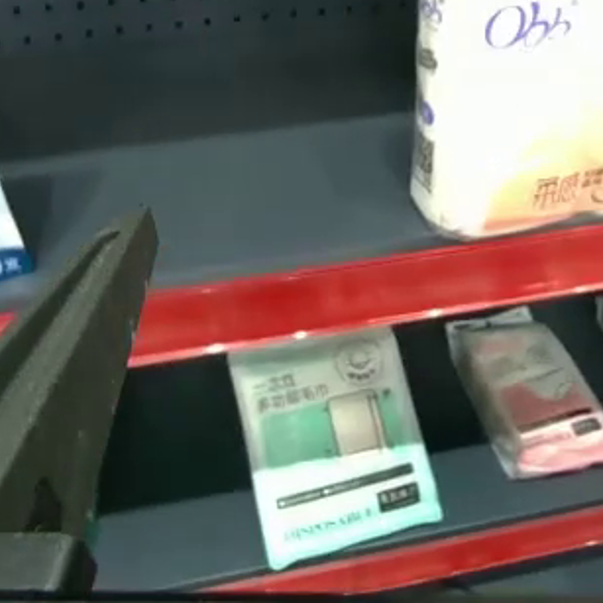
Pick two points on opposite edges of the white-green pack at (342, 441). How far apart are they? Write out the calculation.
Physical size ≈ 16.2 cm
Edges: (250, 463), (416, 424)
Size in pixels = sqrt((416 - 250)^2 + (463 - 424)^2) = 171 px
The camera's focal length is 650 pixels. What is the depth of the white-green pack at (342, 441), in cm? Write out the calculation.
Depth = focal length * physical size / size in pixels = 650 * 16.2 / 171 = 61.6 cm
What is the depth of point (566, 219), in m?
0.363
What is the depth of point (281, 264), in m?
0.342
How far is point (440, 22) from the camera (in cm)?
29.0
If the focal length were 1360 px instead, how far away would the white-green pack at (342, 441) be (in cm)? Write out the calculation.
Depth = focal length * physical size / size in pixels = 1360 * 16.2 / 171 = 128.8 cm
